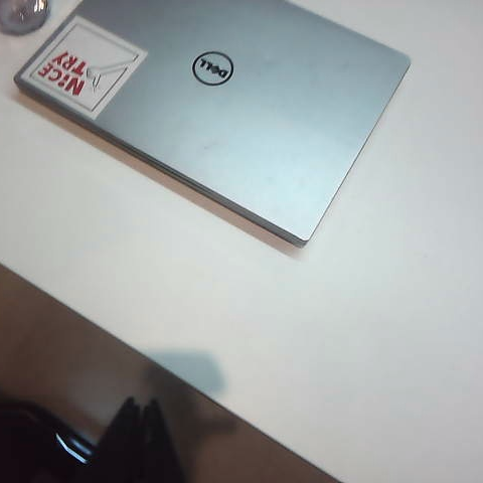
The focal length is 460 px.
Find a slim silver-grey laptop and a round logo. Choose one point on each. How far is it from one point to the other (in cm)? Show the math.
Slim silver-grey laptop: at (255, 100), depth ≈ 43.5 cm
Round logo: at (212, 67), depth ≈ 44.9 cm
Offset in the image plane ≈ 5.3 cm
Depth offset = 44.9 - 43.5 = 1.4 cm
Total distance = sqrt(offset in the image plane^2 + depth offset^2) = sqrt(5.3^2 + 1.4^2) = 5.5 cm
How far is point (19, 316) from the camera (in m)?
1.187
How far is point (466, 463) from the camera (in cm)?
34.1
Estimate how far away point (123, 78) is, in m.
0.446
